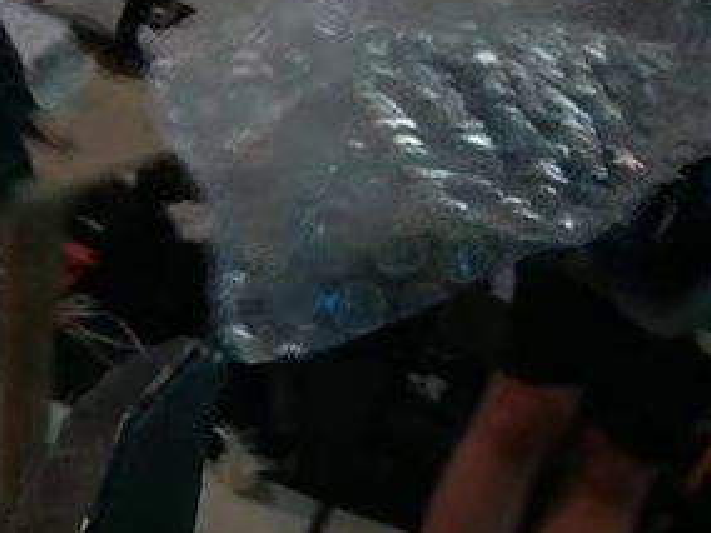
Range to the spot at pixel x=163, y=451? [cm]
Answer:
It's about 9.3 centimetres away.
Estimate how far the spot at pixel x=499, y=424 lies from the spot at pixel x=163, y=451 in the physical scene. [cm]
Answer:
Around 111.6 centimetres, point to point.
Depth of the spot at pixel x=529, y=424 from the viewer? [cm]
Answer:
Somewhere near 116.3 centimetres.
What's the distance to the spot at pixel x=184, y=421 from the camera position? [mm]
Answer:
Looks like 98 millimetres.
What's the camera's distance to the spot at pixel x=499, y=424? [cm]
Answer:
Its depth is about 118.1 centimetres.
